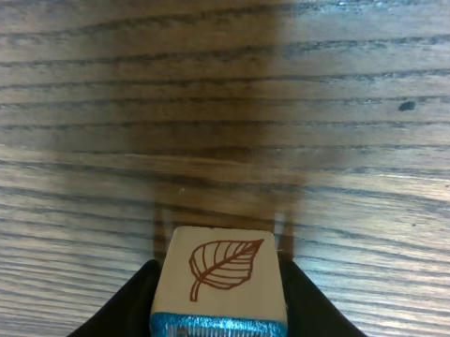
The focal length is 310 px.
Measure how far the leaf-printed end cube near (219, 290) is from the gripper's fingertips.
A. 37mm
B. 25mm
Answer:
B
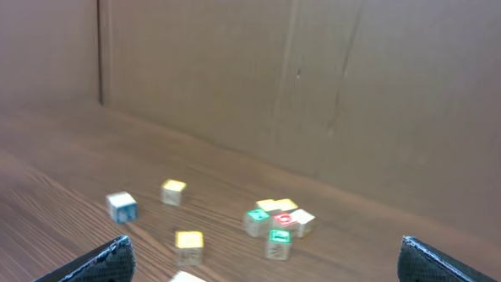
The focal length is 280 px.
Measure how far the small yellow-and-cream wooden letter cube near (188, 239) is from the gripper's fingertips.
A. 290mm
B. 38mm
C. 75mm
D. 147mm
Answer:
A
